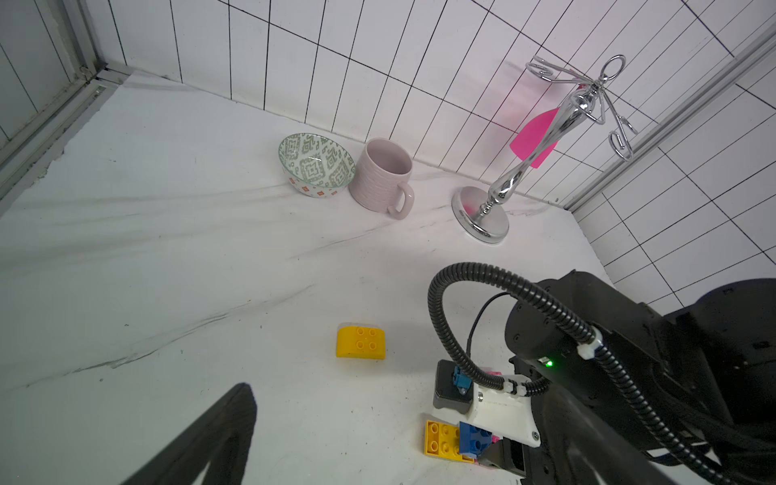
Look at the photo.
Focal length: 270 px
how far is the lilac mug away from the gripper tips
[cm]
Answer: 38.5
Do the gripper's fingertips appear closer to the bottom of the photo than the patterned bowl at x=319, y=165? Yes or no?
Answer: Yes
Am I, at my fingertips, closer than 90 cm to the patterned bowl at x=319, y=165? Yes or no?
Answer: Yes
